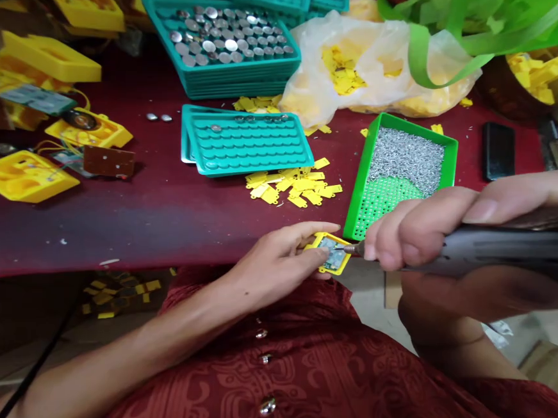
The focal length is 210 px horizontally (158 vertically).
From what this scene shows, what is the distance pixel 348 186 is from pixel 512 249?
0.769 feet

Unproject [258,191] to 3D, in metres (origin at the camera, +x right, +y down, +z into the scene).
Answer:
(-0.023, -0.029, 0.263)

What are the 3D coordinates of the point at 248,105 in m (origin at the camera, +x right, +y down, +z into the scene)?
(-0.037, -0.177, 0.282)

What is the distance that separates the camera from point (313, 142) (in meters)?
0.292

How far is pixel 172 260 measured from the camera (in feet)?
0.792

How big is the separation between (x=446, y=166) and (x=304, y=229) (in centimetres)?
28.9

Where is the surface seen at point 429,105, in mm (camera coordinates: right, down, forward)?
(242, -219, 305)

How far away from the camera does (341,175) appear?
288 mm

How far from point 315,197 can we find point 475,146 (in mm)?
365

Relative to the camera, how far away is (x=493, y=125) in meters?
0.342

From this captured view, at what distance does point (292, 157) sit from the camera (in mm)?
258

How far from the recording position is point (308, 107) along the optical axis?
0.269 meters

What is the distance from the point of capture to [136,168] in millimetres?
251

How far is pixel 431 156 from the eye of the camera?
0.989 feet

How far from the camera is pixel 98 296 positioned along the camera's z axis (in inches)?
33.79
